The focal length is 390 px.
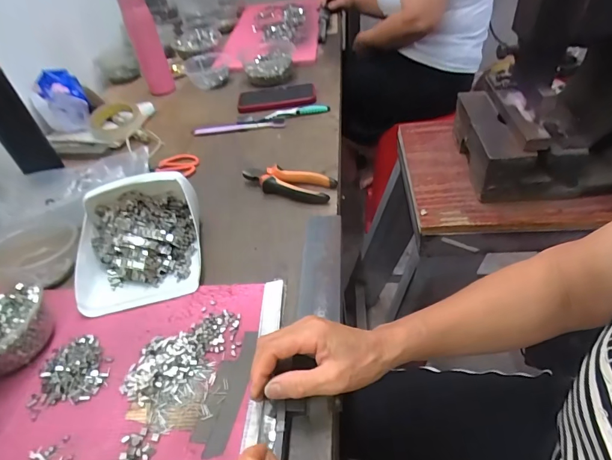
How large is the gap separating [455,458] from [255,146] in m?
0.594

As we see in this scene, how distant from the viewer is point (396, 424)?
0.528 metres

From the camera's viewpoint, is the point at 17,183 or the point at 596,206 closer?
the point at 596,206

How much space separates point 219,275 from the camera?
1.651 ft

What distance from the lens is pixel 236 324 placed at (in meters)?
0.428

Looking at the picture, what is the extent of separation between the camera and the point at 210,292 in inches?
18.36

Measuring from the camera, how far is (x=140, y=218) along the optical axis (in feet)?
1.689

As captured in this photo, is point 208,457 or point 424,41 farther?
point 424,41

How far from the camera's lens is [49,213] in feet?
1.787

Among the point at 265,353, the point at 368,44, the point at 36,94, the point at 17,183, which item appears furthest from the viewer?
the point at 368,44

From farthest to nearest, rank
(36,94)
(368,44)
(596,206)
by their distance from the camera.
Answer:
(368,44) > (36,94) > (596,206)

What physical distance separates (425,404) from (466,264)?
0.221 m

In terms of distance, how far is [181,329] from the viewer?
43.2 centimetres

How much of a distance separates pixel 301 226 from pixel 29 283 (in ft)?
1.095

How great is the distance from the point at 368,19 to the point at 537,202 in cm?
106.3

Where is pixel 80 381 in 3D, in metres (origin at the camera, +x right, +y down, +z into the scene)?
(-0.231, 0.155, 0.397)

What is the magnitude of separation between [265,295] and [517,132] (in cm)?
43.1

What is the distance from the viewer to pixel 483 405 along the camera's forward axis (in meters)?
0.510

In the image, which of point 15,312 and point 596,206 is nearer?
point 15,312

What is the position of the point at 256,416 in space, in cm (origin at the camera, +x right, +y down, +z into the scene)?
(-4.5, 17.1, 35.7)

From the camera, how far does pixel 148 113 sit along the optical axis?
2.865ft

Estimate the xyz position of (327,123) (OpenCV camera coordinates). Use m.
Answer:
(0.042, -0.203, 0.744)

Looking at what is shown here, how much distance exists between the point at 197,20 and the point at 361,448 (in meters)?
1.224
